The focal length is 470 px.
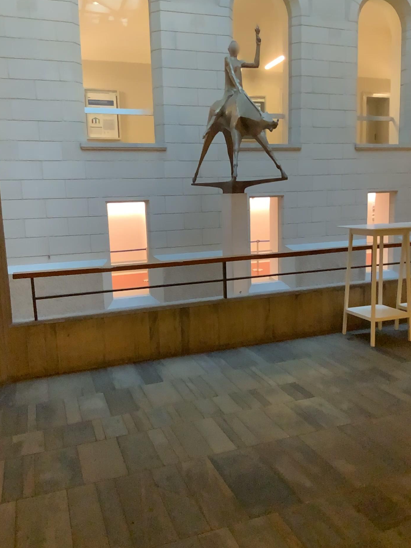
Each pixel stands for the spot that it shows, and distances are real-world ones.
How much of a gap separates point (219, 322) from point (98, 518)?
8.75 feet

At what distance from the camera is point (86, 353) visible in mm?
4332

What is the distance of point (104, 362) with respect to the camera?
4402mm

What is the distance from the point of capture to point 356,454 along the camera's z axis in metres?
2.76

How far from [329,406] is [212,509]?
4.52ft

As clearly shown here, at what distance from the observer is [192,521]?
227 cm

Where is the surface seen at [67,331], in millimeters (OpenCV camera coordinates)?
(-1255, 520, 4258)

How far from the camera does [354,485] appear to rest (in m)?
2.48

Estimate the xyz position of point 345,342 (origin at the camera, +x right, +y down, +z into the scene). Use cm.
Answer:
(144, 70, 484)

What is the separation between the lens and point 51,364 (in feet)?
13.8

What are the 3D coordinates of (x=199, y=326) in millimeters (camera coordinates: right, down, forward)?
(-59, 531, 4709)

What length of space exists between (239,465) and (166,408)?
904mm

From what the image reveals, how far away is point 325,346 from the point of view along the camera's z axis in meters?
4.73

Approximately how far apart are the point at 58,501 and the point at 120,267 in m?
2.41

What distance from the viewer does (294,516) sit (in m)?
2.27

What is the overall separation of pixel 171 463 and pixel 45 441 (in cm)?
88

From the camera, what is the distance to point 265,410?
3366mm

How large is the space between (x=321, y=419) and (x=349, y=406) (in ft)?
1.02
